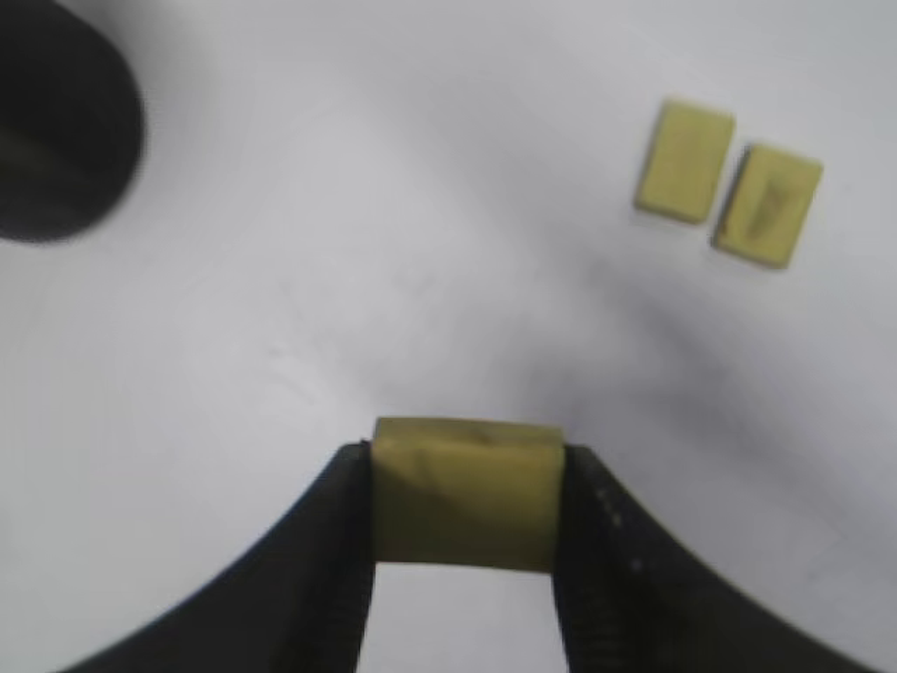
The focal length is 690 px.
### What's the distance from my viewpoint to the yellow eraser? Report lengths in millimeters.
108

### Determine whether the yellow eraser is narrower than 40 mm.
yes

